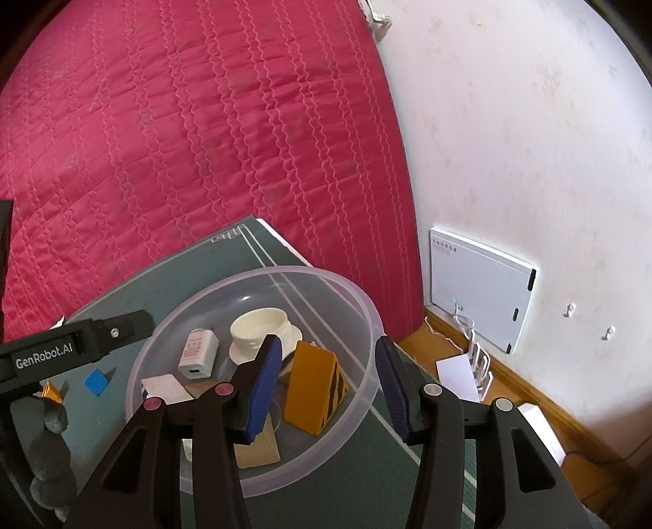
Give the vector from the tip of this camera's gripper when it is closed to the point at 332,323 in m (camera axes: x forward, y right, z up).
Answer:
(0.095, 0.004, -0.007)

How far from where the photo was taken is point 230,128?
0.486 metres

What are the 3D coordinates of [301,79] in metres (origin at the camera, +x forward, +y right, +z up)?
(0.494, -0.065, 0.501)

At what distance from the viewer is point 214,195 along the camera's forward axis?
0.534 metres

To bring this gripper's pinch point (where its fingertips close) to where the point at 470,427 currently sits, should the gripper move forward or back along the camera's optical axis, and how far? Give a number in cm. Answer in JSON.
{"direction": "back", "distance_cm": 6.8}

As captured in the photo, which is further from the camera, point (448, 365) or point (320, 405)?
point (448, 365)

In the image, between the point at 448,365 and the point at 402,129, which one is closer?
the point at 402,129

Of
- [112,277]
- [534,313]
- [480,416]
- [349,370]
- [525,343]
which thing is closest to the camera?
[480,416]

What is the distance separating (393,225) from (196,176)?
60.1cm

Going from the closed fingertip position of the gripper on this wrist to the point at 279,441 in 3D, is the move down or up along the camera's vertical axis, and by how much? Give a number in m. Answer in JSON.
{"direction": "down", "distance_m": 0.074}

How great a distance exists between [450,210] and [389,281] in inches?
12.82

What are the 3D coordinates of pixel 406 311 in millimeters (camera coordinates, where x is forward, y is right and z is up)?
(974, 324, -146)

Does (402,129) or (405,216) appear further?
(405,216)

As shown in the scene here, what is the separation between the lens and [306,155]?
23.17 inches

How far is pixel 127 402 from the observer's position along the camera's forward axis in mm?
139

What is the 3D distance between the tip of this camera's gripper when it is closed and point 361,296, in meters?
0.072

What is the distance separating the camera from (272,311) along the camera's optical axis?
0.697 ft

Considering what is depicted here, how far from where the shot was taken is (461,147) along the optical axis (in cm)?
54.1

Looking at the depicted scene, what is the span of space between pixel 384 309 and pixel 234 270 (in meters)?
0.661

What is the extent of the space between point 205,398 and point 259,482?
0.063 metres

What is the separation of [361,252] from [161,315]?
1.918 feet

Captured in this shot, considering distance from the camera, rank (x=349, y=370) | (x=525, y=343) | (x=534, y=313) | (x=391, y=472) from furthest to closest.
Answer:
(x=525, y=343) > (x=534, y=313) > (x=349, y=370) > (x=391, y=472)

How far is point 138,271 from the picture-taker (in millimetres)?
500

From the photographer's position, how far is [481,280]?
66.4cm

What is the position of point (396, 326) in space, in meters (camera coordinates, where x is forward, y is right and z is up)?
(0.973, 0.280, -0.205)

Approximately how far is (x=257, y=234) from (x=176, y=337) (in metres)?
0.287

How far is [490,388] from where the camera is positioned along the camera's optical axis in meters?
0.708
